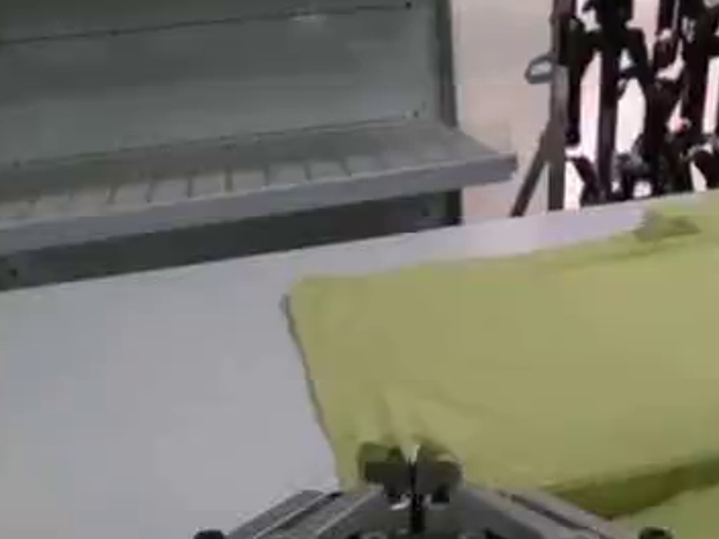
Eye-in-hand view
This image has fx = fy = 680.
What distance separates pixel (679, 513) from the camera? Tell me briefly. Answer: Close to 24.0 cm.
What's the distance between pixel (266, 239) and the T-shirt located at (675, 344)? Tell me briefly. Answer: They're about 104.9 cm apart.
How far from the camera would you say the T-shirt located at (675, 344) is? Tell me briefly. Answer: I'd say 35.0 cm.
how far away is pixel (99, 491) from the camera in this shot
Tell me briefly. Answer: About 28.0 cm.
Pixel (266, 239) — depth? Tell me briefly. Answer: I'd estimate 133.5 cm.
